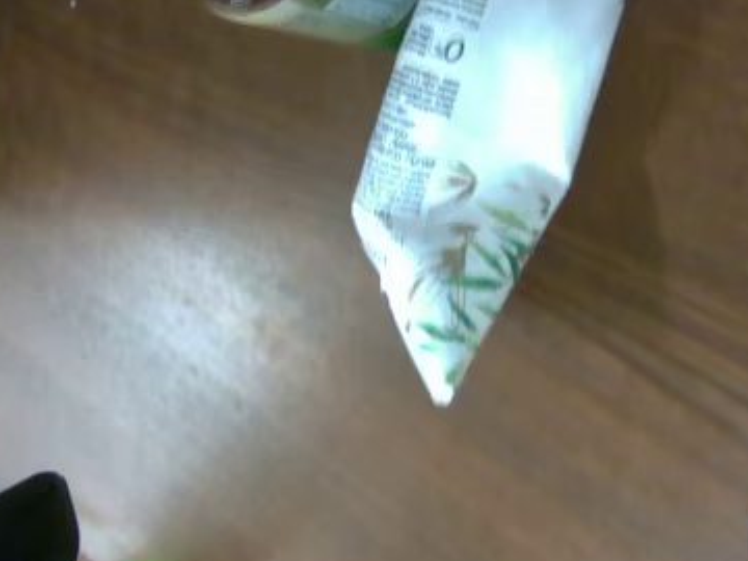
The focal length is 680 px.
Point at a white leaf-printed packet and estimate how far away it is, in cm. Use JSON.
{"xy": [518, 17], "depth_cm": 18.0}
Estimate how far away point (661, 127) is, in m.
0.21
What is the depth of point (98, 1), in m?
0.33
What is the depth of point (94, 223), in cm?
35.6
